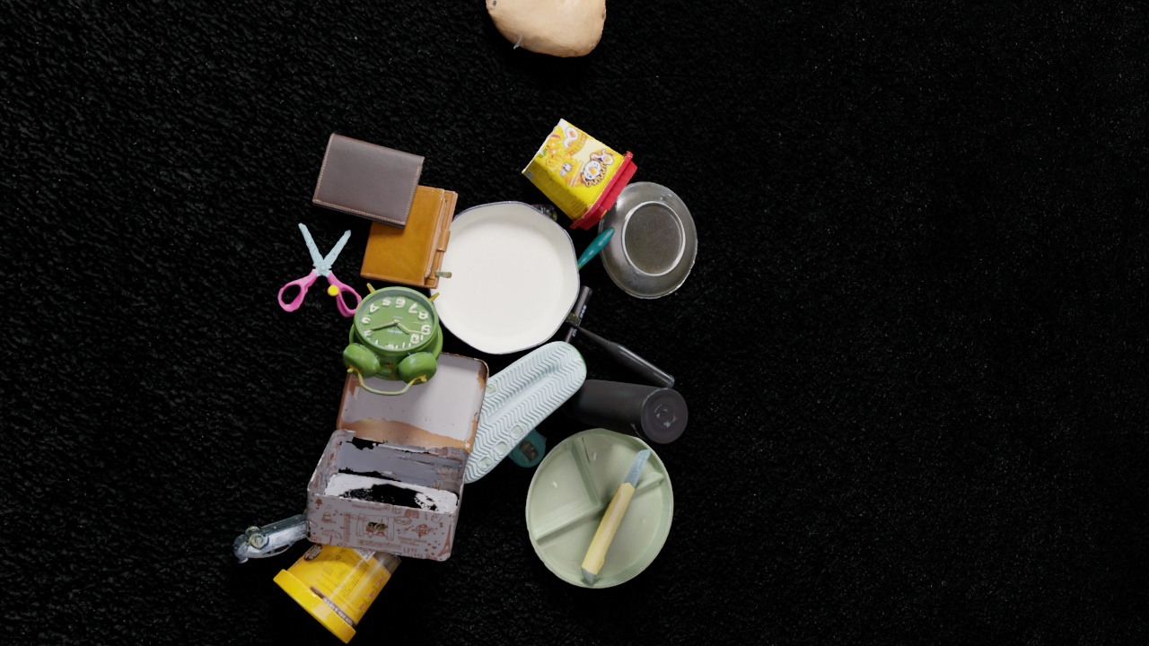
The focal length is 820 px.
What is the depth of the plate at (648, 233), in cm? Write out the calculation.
Edges: (648, 181), (648, 299)
Real size parallel to the image plane ≈ 17.9 cm
Size in the image = 299 - 181 = 118 px
Distance = focal length * real size / size in the image = 820 * 17.9 / 118 = 124.4 cm
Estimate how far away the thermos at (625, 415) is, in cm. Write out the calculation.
Edges: (575, 393), (687, 424)
Real size parallel to the image plane ≈ 15.6 cm
Size in the image = sqrt((687 - 575)^2 + (424 - 393)^2) = 116 px
Distance = focal length * real size / size in the image = 820 * 15.6 / 116 = 110.3 cm
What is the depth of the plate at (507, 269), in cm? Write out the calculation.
Edges: (507, 201), (507, 354)
Real size parallel to the image plane ≈ 20.7 cm
Size in the image = 354 - 201 = 153 px
Distance = focal length * real size / size in the image = 820 * 20.7 / 153 = 110.9 cm
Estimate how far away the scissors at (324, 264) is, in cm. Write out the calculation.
Edges: (298, 223), (298, 309)
Real size parallel to the image plane ≈ 10.8 cm
Size in the image = 309 - 223 = 86 px
Distance = focal length * real size / size in the image = 820 * 10.8 / 86 = 103.0 cm
